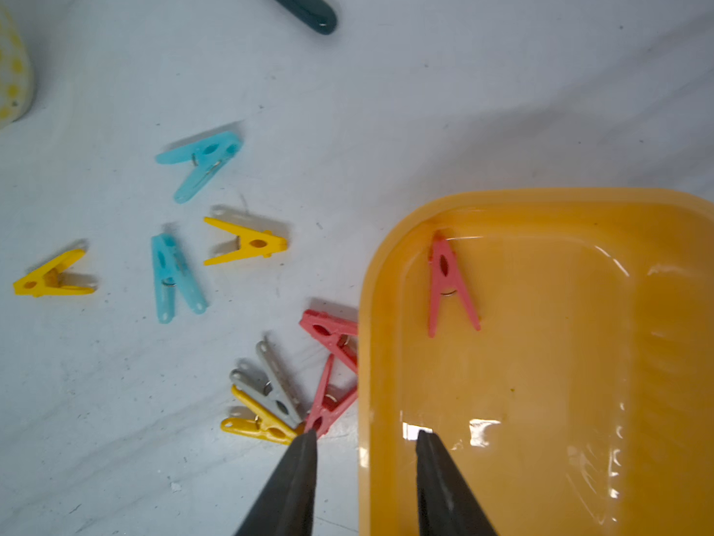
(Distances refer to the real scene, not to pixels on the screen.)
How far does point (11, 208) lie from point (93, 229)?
0.068 metres

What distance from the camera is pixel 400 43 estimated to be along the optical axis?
0.192 m

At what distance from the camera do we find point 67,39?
0.227 m

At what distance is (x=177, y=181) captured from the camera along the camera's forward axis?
0.224 metres

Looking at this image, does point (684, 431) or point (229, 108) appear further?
point (229, 108)

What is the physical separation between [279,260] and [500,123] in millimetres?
156

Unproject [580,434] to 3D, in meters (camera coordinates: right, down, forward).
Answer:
(0.135, 0.094, 0.193)

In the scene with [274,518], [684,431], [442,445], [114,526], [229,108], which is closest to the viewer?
[274,518]

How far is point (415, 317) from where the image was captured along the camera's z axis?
7.93 inches

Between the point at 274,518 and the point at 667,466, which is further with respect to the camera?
the point at 667,466

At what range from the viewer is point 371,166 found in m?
0.201

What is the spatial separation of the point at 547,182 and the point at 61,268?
330 millimetres

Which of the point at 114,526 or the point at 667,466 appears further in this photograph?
the point at 114,526

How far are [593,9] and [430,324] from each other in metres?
0.186

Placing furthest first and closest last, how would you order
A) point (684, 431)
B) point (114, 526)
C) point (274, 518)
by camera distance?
point (114, 526), point (684, 431), point (274, 518)

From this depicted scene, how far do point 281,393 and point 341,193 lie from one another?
126 mm

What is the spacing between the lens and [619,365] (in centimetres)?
18.6

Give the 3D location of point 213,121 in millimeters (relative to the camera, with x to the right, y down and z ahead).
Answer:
(-93, -89, 216)

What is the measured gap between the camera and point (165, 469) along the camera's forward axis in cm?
24.4

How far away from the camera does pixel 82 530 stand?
0.261m

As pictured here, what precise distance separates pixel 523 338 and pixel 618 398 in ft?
0.209

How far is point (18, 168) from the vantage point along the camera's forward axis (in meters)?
0.243

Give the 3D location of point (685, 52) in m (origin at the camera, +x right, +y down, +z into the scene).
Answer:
(0.177, -0.108, 0.168)
